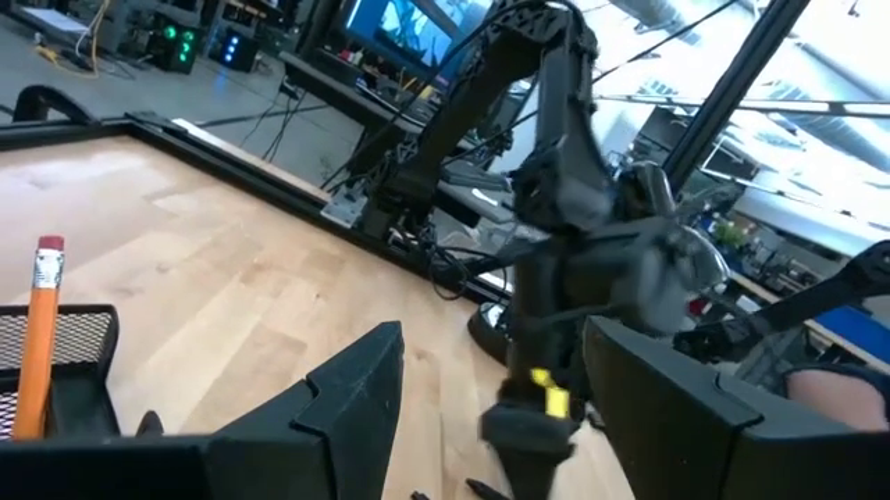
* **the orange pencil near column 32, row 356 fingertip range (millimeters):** 158
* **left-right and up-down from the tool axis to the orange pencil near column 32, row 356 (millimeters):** left: 151; down: 29
